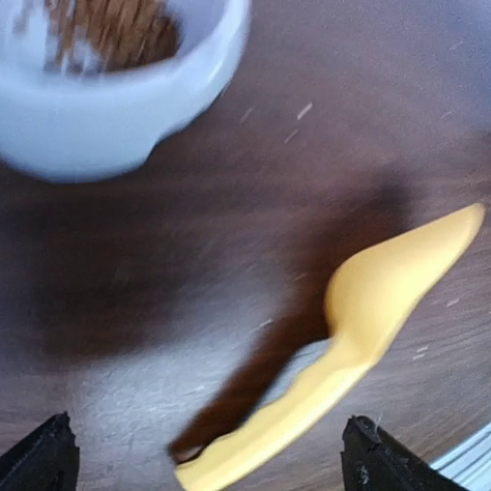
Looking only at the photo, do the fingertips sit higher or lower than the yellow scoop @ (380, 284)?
lower
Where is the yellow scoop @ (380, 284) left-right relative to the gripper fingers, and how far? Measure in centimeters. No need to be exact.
right by 9
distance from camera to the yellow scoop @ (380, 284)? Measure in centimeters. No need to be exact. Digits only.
16
